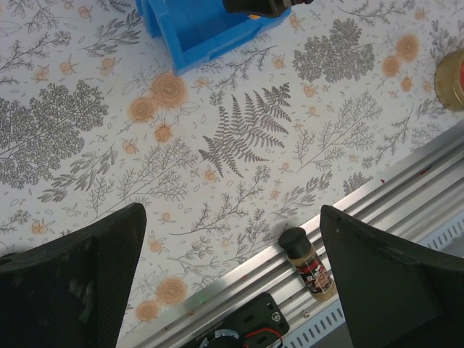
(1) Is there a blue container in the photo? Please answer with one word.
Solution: Yes
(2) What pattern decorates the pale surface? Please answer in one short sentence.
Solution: The pale surface is decorated with a botanical pattern of grey ferns, leafy sprigs and orange-brown flowers.
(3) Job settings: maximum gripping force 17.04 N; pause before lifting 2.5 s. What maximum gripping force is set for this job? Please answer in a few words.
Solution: 17.04 N
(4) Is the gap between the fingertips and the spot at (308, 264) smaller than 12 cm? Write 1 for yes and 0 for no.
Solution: 0
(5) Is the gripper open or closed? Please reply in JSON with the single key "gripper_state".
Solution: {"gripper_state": "open"}
